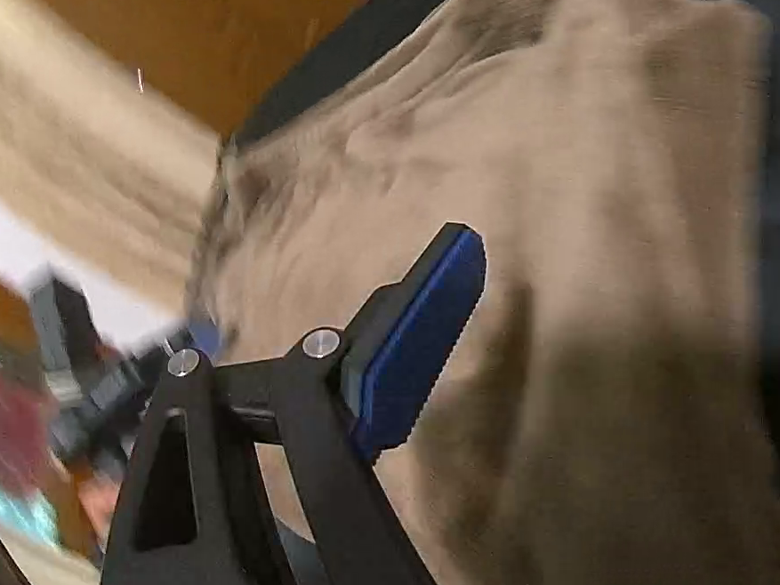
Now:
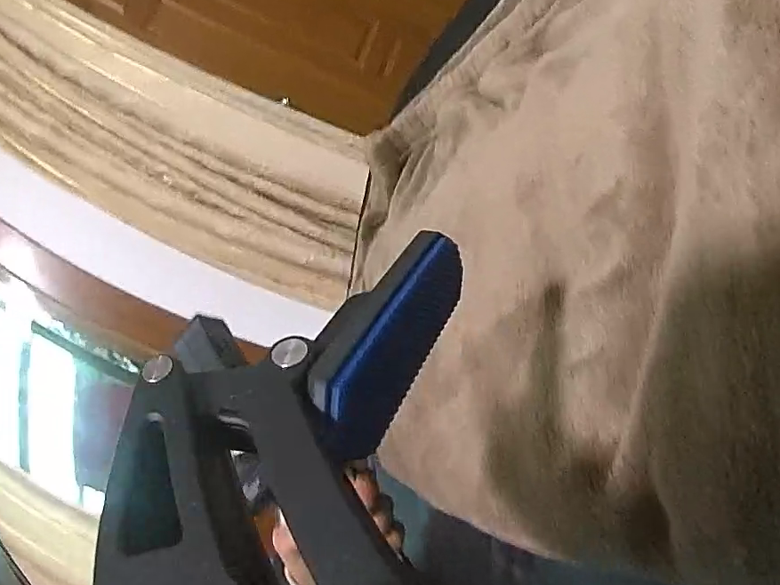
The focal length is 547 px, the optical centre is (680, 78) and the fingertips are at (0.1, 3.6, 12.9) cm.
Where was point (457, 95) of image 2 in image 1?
[324, 150]
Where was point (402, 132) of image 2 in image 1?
[265, 167]
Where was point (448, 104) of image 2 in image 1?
[314, 155]
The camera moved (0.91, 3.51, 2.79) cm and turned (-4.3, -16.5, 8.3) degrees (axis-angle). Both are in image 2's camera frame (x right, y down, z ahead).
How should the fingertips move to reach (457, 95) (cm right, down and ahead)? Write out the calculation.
Match in image 1: (324, 150)
Lens distortion: too large to triangulate
Depth ≈ 27.8 cm
Right of the camera ≈ -12.1 cm
Down from the camera ≈ 0.9 cm
From the fingertips = (right, down, depth) - fingertips = (-12.1, 0.9, 27.8) - (0.1, 3.6, 12.9) = (-12.2, -2.7, 14.9) cm
Would closing now pinch that exact spot? no
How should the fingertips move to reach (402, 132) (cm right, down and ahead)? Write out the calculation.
Match in image 1: (265, 167)
Lens distortion: too large to triangulate
Depth ≈ 32.3 cm
Right of the camera ≈ -18.2 cm
Down from the camera ≈ 3.5 cm
From the fingertips = (right, down, depth) - fingertips = (-18.2, 3.5, 32.3) - (0.1, 3.6, 12.9) = (-18.3, -0.1, 19.4) cm
Would closing now pinch that exact spot? no
